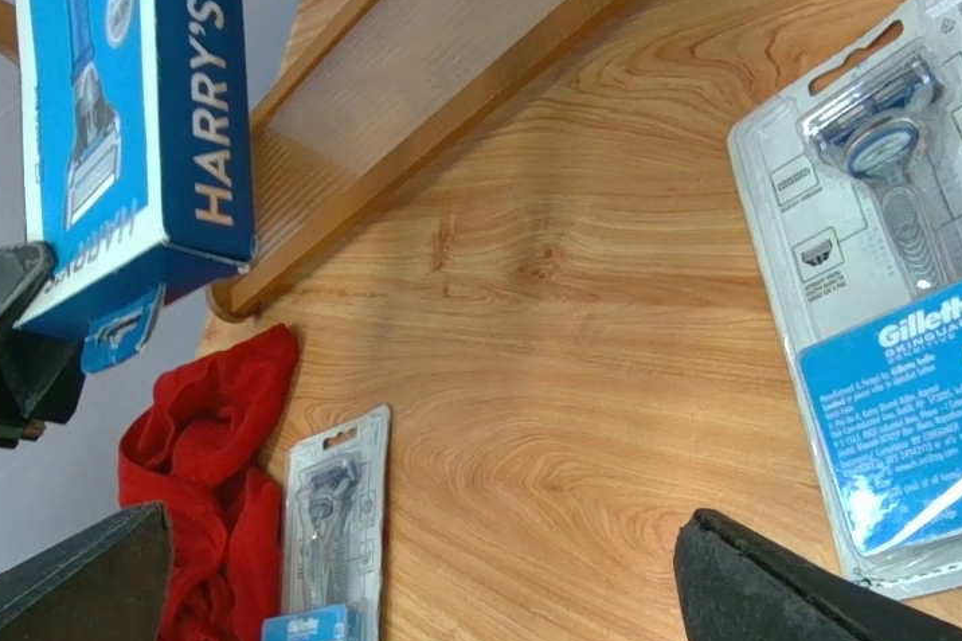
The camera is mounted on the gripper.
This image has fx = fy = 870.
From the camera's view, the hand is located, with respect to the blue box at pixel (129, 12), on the right.
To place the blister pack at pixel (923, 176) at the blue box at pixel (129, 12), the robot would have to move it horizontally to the left in the image.
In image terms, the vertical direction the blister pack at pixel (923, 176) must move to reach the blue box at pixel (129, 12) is up.
